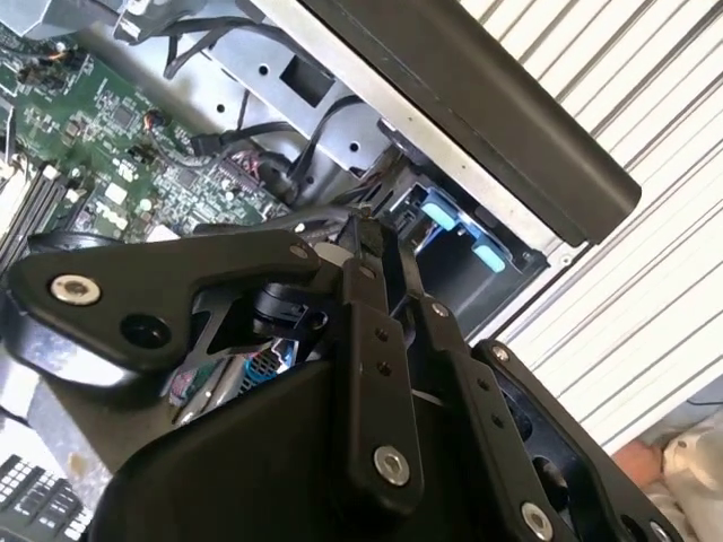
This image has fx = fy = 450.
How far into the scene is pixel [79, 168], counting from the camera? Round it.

~0.33 metres

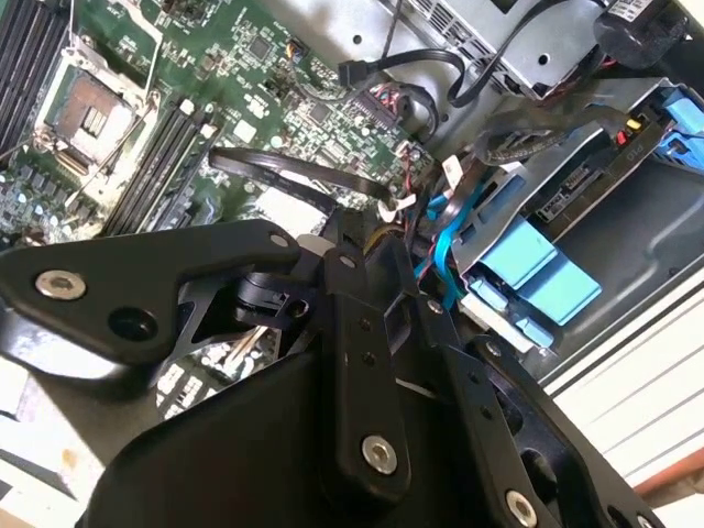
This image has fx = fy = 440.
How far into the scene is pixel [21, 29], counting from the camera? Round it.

~0.30 metres

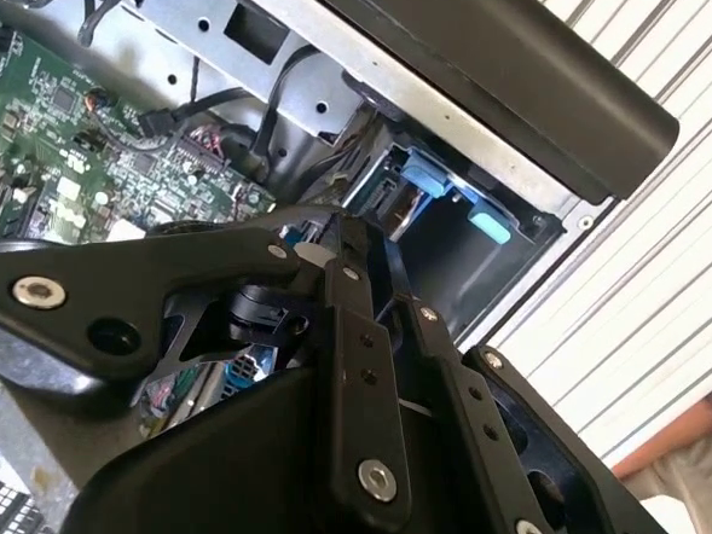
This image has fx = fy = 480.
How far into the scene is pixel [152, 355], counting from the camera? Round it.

~0.07 metres

